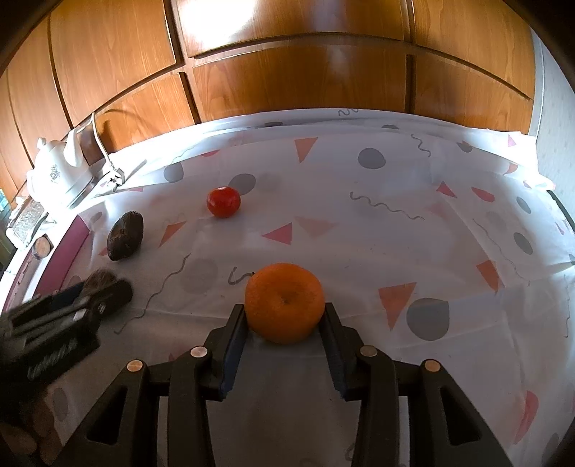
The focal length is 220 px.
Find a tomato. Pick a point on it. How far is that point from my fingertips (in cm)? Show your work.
Where the fingertips would meet: at (284, 311), depth ≈ 12.9 cm
Tomato: at (223, 202), depth ≈ 17.8 cm
Forward = object depth − fingertip depth = 17.8 − 12.9 = 4.9 cm
Right of the fingertips ≈ -5.0 cm
Down from the fingertips ≈ -7.7 cm
Distance = √(forward² + right² + down²) = √(4.9² + (-5.0)² + (-7.7)²) = 10.4 cm
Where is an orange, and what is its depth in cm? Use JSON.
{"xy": [284, 301], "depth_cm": 10.1}
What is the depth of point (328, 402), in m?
0.086
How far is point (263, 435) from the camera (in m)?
0.077
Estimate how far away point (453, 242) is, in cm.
13.5
